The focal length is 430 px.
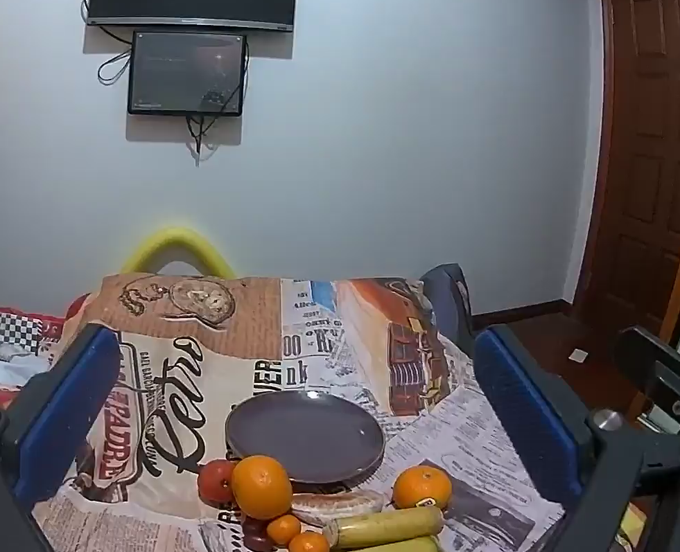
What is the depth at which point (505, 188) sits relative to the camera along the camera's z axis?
1.90 meters

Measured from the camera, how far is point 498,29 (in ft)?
5.29

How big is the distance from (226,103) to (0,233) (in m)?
1.00

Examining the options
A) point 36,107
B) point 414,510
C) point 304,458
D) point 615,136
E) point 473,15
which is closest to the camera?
point 414,510

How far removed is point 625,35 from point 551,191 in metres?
0.97

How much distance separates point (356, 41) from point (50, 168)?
1.24 m

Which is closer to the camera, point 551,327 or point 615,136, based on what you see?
point 615,136

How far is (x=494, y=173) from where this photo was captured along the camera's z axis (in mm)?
1844

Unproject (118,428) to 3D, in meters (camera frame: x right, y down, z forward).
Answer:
(-0.263, 0.199, 0.451)

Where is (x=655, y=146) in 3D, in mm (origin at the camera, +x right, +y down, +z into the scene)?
(1579, -545, 1607)

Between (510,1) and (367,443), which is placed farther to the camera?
(510,1)

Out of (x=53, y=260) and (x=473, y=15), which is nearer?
(x=53, y=260)

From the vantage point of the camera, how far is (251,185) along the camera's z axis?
58.95 inches

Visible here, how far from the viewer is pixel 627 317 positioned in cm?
187.2

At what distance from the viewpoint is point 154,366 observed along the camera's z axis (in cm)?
59.0

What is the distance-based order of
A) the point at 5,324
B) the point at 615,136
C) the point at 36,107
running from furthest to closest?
the point at 615,136 → the point at 36,107 → the point at 5,324

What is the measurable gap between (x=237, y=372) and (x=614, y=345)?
57.9 cm

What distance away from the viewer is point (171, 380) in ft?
1.80

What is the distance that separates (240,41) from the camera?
123.1cm

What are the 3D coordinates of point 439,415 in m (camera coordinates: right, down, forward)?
(0.144, 0.203, 0.581)

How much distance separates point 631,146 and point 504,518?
2088 mm

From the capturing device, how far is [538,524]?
0.38 metres

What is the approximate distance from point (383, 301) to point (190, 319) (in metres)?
0.38
